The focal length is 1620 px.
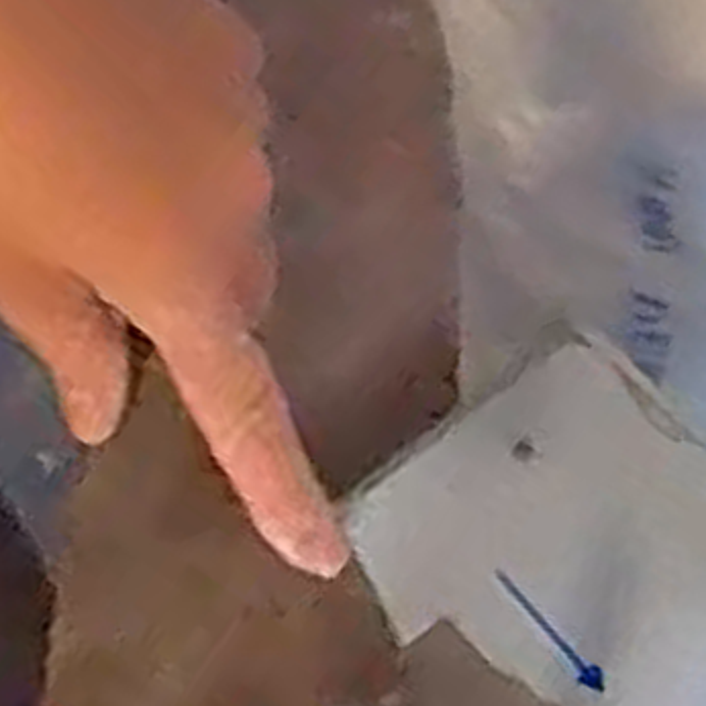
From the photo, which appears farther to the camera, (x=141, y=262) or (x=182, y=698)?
(x=182, y=698)

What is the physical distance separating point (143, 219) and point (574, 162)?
18.32 inches

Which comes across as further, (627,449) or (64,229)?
(627,449)

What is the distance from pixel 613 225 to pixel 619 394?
0.963 feet

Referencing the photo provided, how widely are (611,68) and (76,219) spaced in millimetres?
425

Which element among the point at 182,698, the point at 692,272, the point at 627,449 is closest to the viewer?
the point at 182,698

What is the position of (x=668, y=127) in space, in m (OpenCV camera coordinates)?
(0.145, -0.104, 0.734)

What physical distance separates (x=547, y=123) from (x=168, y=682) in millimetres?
416

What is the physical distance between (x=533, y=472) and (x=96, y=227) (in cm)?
21.3

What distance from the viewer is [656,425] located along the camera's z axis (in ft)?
1.724

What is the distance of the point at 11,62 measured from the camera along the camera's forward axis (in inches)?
13.71

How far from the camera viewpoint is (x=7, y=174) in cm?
35.3

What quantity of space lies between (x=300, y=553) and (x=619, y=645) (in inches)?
5.33

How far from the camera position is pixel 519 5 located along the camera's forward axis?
0.734 meters

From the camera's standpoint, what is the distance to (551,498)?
1.699ft

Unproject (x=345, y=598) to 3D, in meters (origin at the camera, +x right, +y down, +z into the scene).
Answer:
(-0.001, 0.063, 0.430)

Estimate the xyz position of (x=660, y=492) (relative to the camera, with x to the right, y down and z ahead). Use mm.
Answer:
(97, 44, 513)

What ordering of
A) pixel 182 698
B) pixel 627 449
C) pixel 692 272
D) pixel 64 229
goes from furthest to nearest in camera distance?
pixel 692 272 > pixel 627 449 > pixel 182 698 > pixel 64 229

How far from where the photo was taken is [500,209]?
2.806 feet

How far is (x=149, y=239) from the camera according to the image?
14.02 inches

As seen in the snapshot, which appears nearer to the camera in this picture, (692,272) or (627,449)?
(627,449)

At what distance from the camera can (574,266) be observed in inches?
33.73

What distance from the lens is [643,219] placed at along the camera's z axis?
0.803m
